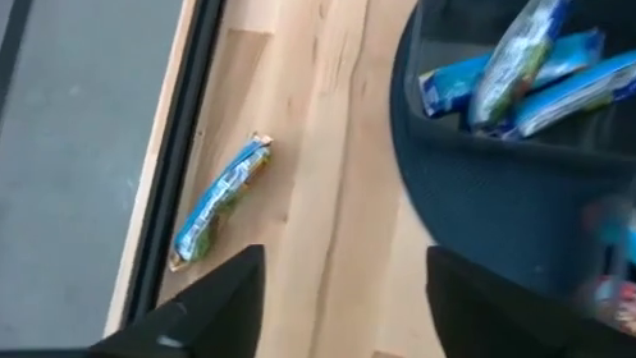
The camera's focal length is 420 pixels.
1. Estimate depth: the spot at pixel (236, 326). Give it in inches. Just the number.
3.1
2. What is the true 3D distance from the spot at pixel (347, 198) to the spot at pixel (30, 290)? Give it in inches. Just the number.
53.3
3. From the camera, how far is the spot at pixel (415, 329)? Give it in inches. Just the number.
12.5
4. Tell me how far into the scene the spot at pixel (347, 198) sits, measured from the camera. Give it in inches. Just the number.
13.4
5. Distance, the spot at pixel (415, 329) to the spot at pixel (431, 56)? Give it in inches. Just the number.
8.6
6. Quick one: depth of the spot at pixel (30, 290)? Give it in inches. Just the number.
49.7
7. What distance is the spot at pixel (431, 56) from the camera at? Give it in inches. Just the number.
13.6
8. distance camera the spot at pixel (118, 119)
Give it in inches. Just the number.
51.5
